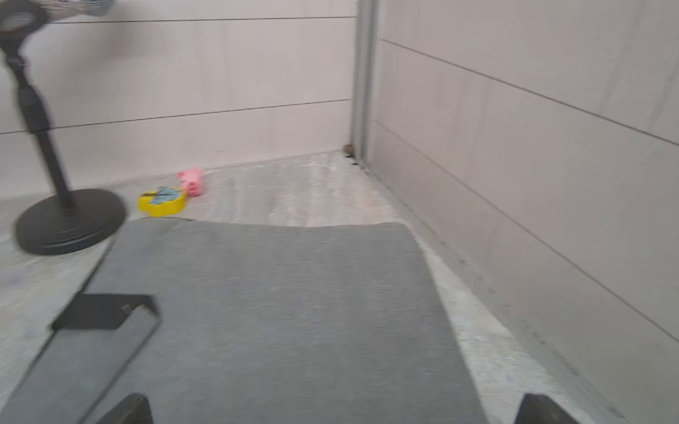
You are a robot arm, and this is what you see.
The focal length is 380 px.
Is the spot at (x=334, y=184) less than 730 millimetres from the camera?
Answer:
yes
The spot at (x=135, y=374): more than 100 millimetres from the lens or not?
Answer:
yes
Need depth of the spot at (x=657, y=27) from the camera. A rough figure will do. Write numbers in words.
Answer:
two hundred thirty-five millimetres
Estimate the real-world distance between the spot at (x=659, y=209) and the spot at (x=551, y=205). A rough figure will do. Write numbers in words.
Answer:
seventy-nine millimetres
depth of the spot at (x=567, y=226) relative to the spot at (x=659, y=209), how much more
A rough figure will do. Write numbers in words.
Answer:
sixty-two millimetres
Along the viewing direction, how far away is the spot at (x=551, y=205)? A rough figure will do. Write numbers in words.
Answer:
three hundred twenty-nine millimetres
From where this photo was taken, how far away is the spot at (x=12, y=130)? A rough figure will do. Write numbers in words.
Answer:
four hundred seventy-one millimetres
